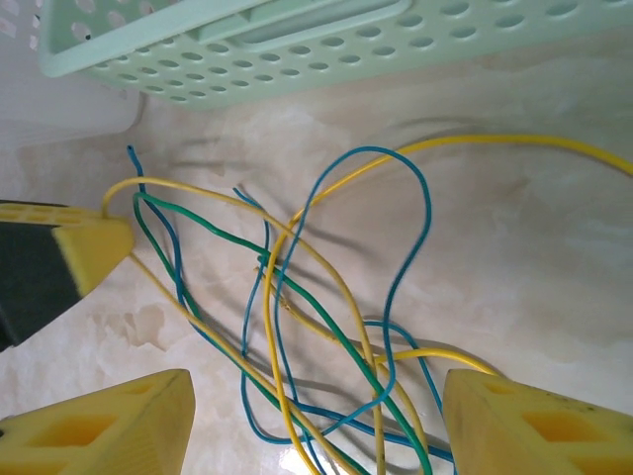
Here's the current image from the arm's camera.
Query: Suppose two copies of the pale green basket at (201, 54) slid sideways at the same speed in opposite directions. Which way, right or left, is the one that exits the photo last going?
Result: right
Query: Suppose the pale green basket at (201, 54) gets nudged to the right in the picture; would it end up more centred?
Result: yes
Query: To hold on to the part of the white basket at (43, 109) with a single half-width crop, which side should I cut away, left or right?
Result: right
